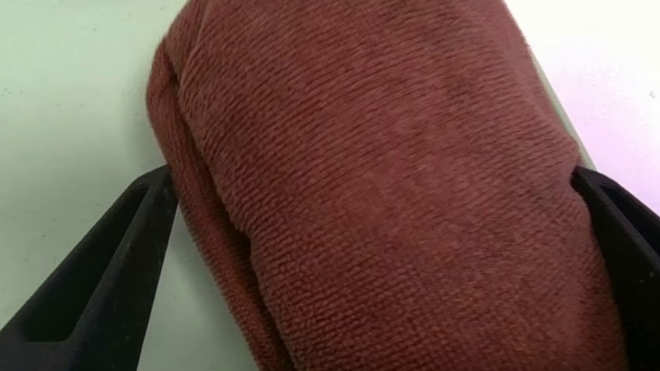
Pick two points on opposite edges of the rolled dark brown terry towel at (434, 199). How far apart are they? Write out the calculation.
Actual span ≈ 7.6 cm
Endpoints: (228, 304), (567, 133)
Span in the image = √((567 − 228)² + (304 − 133)²) = 380 px
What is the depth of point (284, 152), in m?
0.091
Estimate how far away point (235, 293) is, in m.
0.108
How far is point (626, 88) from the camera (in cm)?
16.1
